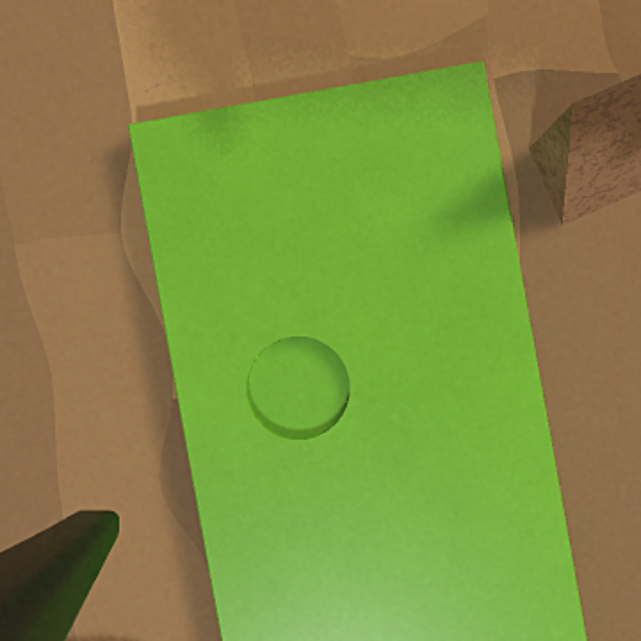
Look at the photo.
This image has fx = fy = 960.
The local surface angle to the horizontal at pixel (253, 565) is 0°.
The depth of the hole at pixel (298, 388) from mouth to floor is 0.5 centimetres.
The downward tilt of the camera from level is 87°.
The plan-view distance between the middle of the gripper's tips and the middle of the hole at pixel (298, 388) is 3.3 centimetres.
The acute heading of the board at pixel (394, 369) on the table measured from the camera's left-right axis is 80°.
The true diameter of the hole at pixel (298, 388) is 3.2 centimetres.
